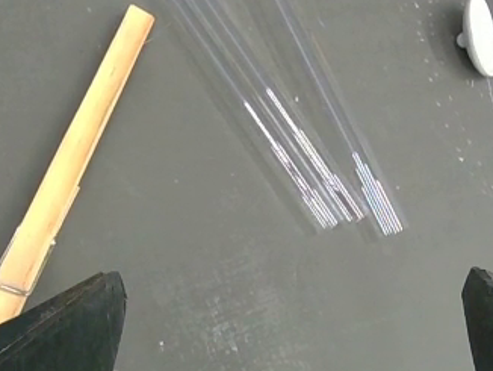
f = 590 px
**Should you shift left or right to be lined up with the wooden stick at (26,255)?**
That's left.

**Estimate how much forward motion is left before the fingertips draw even with the wooden stick.**
Around 43 millimeters to go.

